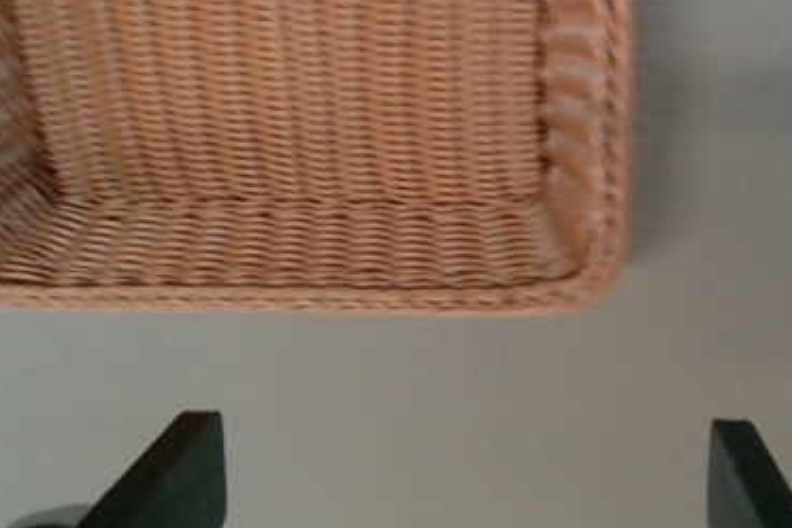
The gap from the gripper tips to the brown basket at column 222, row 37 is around 318 millimeters.
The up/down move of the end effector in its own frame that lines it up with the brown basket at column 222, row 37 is 98 millimeters up.
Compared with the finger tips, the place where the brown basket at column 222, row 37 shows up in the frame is higher.
